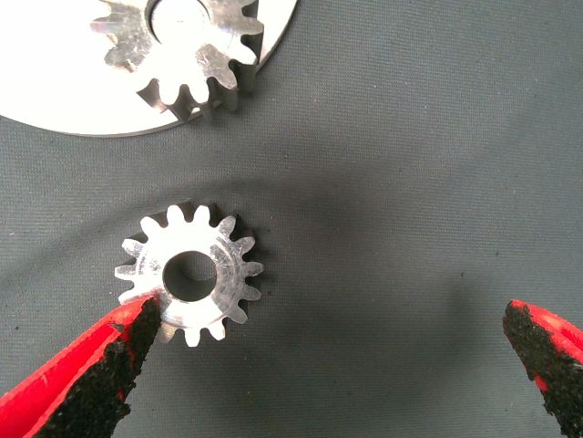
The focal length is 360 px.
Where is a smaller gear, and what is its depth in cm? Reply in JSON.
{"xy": [183, 236], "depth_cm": 10.9}
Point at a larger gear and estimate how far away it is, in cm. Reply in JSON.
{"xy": [180, 78], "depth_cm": 8.7}
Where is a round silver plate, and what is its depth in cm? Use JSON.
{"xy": [59, 87], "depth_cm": 10.5}
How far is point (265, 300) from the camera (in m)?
0.128
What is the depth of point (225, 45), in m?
0.087
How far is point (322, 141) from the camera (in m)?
0.126
